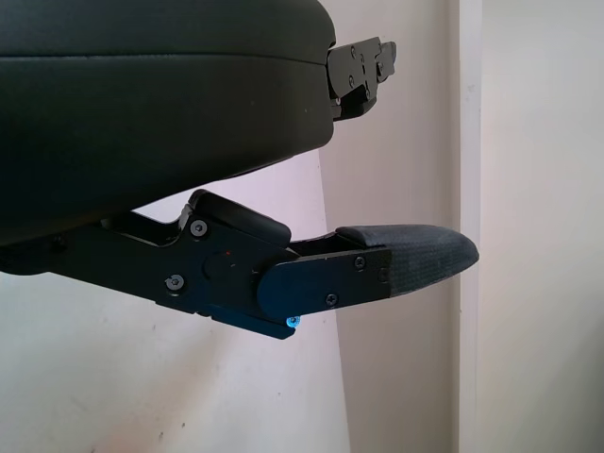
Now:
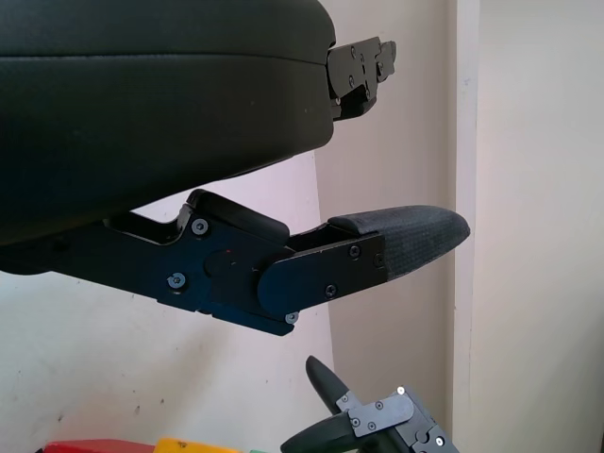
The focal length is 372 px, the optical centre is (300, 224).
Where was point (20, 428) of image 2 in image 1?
out of view
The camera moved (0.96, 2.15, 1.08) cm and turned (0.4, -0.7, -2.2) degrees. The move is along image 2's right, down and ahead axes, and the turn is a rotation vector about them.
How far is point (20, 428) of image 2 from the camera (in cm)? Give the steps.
In image 1: out of view, so can't triangulate
Depth by eye ≈ 18.4 cm
